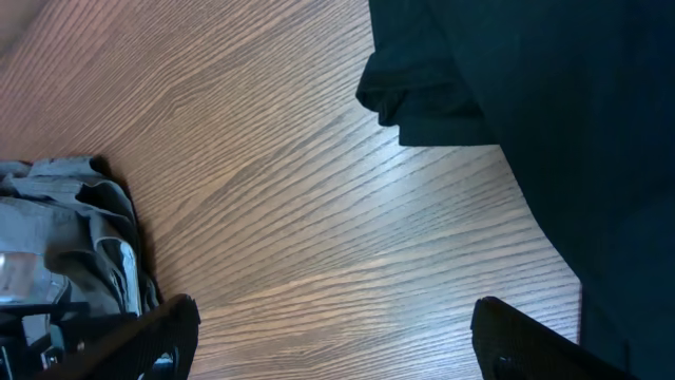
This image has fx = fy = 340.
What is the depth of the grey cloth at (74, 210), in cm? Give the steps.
Physical size ≈ 15.7 cm
Edges: (71, 157), (80, 296)
Size in the image = sqrt((80 - 71)^2 + (296 - 157)^2) = 139 px
Distance = focal length * physical size / size in the image = 340 * 15.7 / 139 = 38.4 cm
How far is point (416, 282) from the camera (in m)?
0.289
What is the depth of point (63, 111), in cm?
39.3
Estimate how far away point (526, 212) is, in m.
0.246
